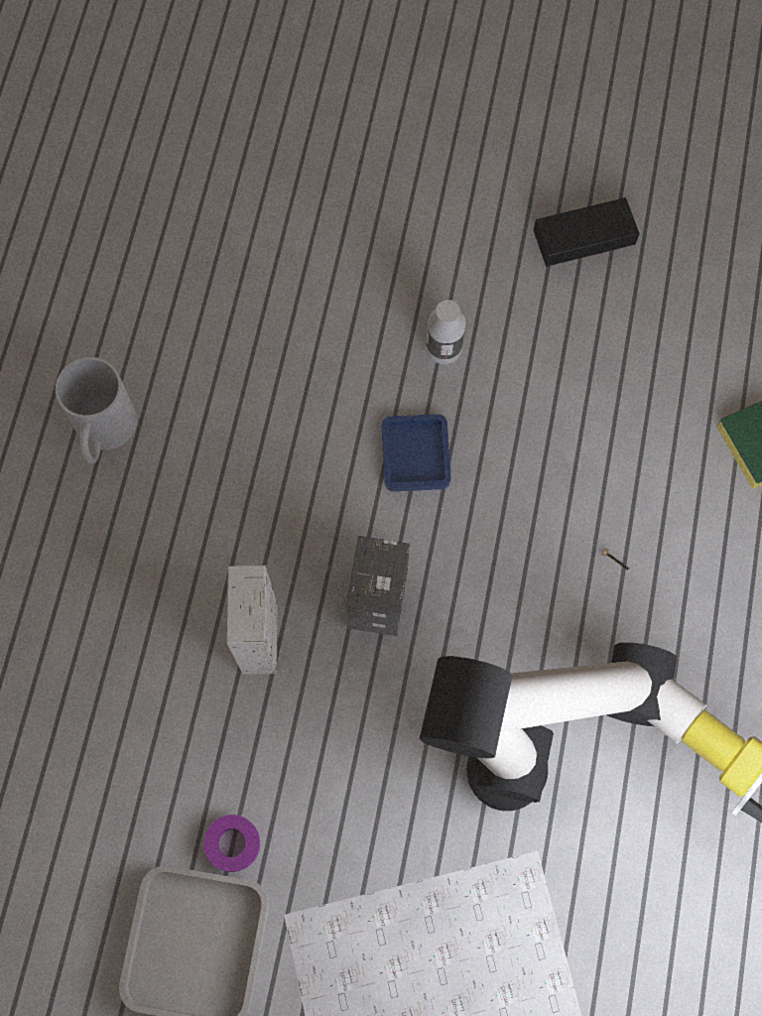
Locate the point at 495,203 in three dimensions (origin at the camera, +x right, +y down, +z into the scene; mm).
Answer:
(154, -408, 1761)

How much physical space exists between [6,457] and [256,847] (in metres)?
0.58

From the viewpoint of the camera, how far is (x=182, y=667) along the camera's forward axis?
1.57m

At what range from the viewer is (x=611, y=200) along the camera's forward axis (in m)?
1.73

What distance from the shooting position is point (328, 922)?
1480 mm

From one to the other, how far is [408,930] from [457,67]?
1143mm

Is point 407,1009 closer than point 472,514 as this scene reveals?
Yes

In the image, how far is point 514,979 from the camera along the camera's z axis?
146.2cm

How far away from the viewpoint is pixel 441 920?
148.1cm

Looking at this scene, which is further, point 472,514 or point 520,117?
point 520,117

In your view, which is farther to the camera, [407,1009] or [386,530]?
[386,530]

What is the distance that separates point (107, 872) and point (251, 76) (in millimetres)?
1071

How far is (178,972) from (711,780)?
646 millimetres

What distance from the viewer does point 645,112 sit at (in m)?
1.81

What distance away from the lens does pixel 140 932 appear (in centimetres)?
147.4

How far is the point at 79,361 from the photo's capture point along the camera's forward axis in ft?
5.15

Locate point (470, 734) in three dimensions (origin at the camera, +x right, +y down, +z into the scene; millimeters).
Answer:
(79, 199, 1153)
